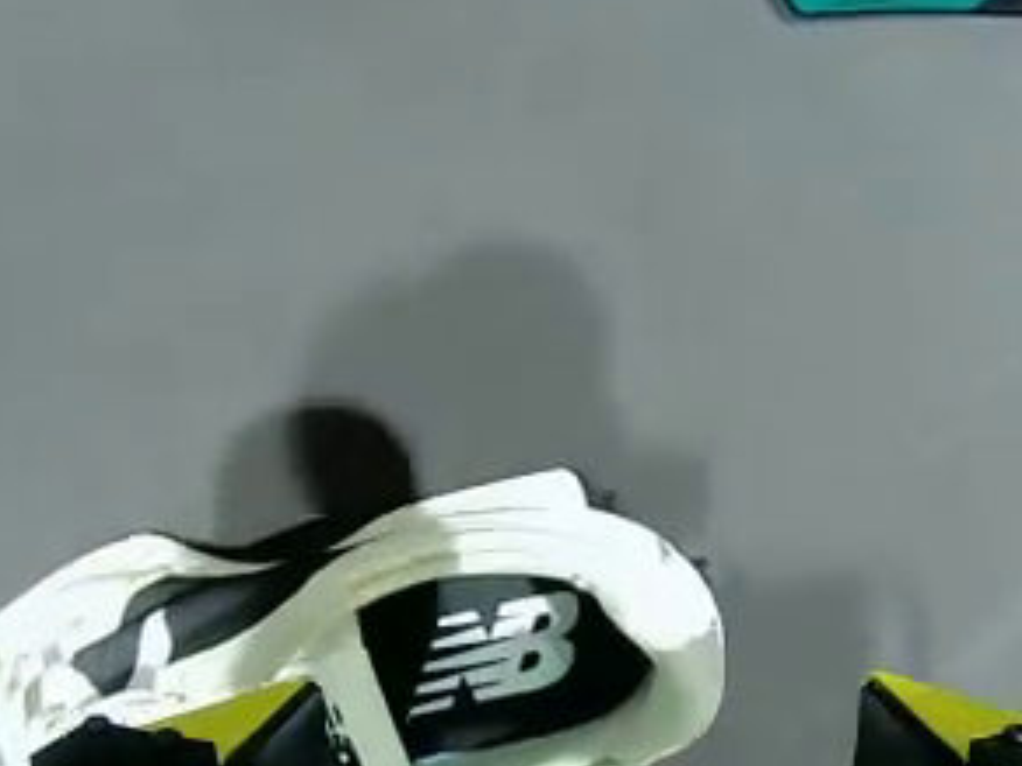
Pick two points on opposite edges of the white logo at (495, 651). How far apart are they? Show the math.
Physical span: about 4.6 cm
Opposite edges: (425, 667), (568, 636)
Span in the image = sqrt((568 - 425)^2 + (667 - 636)^2) = 146 px
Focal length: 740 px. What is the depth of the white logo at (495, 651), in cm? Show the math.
Depth = focal length * physical span / span in the image = 740 * 4.6 / 146 = 23.3 cm
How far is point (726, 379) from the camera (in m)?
0.29
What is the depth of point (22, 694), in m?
0.16
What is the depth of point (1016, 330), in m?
0.33
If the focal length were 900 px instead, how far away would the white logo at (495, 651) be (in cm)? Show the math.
Depth = focal length * physical span / span in the image = 900 * 4.6 / 146 = 28.4 cm
